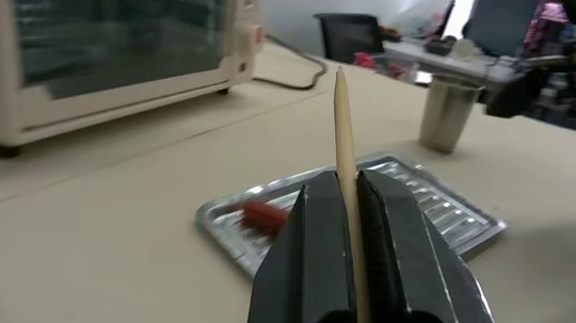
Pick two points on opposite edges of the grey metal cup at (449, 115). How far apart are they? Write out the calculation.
Actual size ≈ 5.2 cm
Endpoints: (424, 107), (466, 121)
Apparent size = √((466 - 424)² + (121 - 107)²) = 44 px
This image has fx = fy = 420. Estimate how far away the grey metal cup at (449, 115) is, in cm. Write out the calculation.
Depth = focal length · actual size / apparent size = 420 · 5.2 / 44 = 49.6 cm
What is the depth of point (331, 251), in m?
0.07
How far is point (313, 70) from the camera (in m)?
0.82
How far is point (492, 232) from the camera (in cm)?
35.0
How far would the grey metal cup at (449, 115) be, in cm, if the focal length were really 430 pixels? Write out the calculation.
Depth = focal length · actual size / apparent size = 430 · 5.2 / 44 = 50.8 cm
